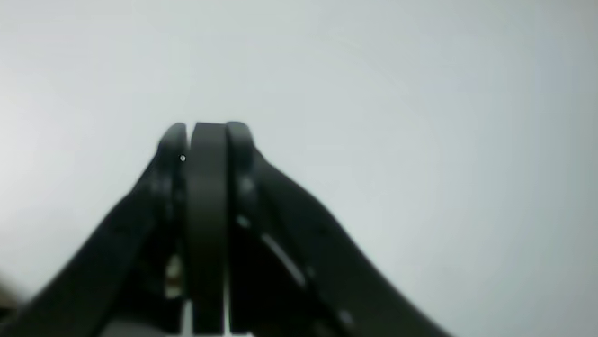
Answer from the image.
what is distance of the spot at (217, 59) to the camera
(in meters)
About 0.227 meters.

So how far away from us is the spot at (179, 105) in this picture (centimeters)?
About 21.9 centimeters.

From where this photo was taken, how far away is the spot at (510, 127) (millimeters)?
It's 220 millimeters away.

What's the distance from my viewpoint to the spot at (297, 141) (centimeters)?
Maybe 21.7 centimeters.

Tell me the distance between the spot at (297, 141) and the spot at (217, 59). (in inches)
That's roughly 2.1 inches.

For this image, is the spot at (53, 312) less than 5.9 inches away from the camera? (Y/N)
Y

